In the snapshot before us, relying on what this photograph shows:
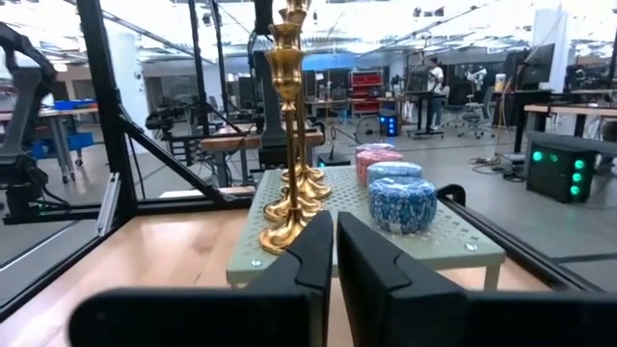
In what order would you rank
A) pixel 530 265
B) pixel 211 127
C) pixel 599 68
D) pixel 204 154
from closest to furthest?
pixel 530 265
pixel 204 154
pixel 211 127
pixel 599 68

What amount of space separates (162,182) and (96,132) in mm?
2393

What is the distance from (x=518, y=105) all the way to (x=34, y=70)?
4431mm

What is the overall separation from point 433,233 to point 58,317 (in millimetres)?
468

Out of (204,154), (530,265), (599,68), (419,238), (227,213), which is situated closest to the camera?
(419,238)

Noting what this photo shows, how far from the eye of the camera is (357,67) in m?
5.415

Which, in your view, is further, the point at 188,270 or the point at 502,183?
the point at 502,183

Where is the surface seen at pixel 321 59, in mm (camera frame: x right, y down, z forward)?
(246, -1895, 5266)

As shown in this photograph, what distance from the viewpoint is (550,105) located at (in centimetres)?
306.4

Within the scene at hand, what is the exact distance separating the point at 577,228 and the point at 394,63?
391.7cm

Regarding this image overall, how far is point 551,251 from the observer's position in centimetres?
206.0

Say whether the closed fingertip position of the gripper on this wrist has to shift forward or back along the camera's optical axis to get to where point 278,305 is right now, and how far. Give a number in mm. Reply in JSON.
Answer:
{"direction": "back", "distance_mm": 75}

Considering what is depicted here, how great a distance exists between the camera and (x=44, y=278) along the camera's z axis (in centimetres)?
48.3

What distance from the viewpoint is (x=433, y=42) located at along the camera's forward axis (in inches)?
206.27

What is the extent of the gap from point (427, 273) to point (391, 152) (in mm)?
374

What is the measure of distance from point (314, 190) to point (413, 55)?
5702 millimetres

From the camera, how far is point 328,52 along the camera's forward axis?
5.239 m

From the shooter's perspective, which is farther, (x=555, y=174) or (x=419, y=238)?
(x=555, y=174)

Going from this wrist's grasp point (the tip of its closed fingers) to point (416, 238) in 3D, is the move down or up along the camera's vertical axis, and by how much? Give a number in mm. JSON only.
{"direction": "down", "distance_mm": 39}

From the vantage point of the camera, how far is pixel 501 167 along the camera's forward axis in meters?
3.898

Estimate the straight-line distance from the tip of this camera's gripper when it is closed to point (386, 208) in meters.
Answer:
0.174

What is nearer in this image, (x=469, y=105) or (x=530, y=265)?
(x=530, y=265)

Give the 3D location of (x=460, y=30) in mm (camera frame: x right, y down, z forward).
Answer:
(2498, -2299, 5048)

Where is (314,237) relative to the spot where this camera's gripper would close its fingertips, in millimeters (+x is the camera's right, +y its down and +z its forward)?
(-8, -1, -27)

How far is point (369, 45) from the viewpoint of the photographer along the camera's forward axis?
5.245m

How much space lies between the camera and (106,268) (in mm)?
512

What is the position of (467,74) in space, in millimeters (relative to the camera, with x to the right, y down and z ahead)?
(2663, -1610, 5162)
